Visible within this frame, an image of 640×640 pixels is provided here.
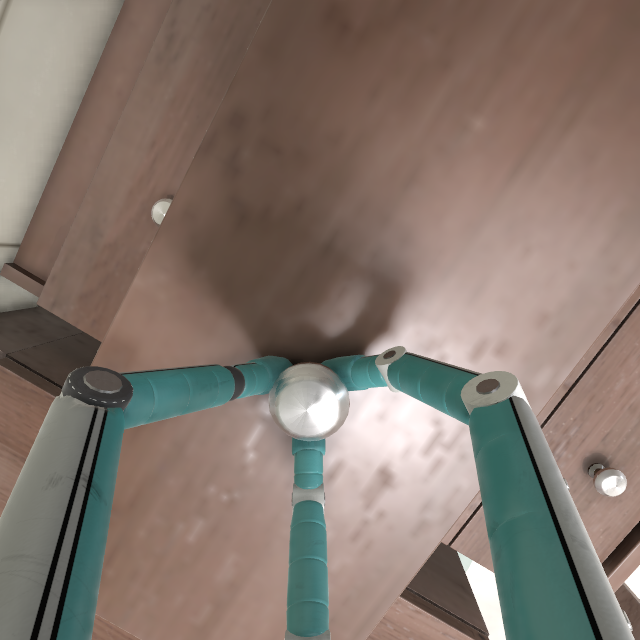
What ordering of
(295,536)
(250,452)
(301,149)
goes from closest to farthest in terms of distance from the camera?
(295,536), (301,149), (250,452)

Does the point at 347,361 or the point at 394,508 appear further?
the point at 394,508

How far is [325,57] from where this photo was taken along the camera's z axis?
15.5 centimetres

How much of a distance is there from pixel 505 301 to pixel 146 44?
19.75 inches

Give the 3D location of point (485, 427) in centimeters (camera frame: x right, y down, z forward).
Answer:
(3.6, 2.4, 8.0)

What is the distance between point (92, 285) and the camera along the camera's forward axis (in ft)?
1.471

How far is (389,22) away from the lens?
0.151 metres

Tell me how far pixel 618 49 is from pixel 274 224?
0.157 meters

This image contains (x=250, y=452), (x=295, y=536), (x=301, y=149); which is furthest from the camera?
(x=250, y=452)

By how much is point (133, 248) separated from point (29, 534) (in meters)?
0.443

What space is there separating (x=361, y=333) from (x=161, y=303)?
97mm

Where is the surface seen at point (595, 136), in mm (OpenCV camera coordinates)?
(115, -77, 153)

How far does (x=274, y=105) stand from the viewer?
0.522 ft

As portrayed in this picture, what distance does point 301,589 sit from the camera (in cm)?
12.2

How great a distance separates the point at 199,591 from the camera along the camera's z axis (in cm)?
20.2

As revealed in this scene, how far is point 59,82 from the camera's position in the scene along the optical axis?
16.03 inches

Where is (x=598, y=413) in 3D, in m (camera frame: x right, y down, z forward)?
(0.331, 0.111, 0.435)

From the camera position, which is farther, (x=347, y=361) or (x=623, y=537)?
(x=623, y=537)

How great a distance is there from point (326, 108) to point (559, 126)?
98 millimetres

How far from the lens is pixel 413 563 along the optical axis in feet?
0.627

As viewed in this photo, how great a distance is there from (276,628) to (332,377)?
6.29 inches

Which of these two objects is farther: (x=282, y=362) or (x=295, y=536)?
(x=282, y=362)

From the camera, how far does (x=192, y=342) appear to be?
0.179 m
